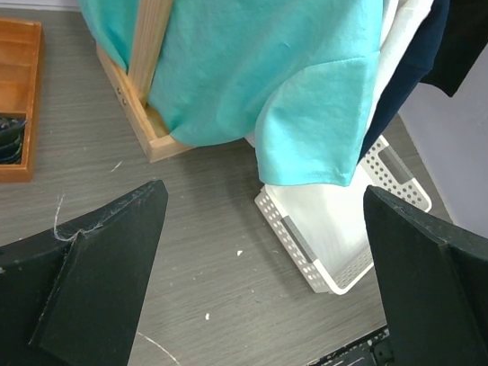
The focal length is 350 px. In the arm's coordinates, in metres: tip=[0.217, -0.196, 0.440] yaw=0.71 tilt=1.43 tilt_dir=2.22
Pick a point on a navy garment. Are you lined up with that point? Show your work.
Navy garment: pixel (416, 64)
Going straight down, the gripper lands at: (152, 307)
Gap right in the image ≈ 0.185 m
Gap up in the image ≈ 0.195 m
Image right, in the arm's axes = (cos(yaw), sin(yaw)) = (cos(0.71), sin(0.71)) = (0.758, 0.652)
Image up, in the arm's axes = (-sin(yaw), cos(yaw)) = (-0.652, 0.758)
Move = gap right · image right + gap up · image up = 0.185 · (0.758, 0.652) + 0.195 · (-0.652, 0.758) = (0.013, 0.268) m
New position = tip + move = (0.217, -0.196) + (0.013, 0.268) = (0.230, 0.072) m
Distance to move = √(0.013² + 0.268²) = 0.268 m
Lined up (within 0.02 m)? 0.268 ≥ 0.02, so no
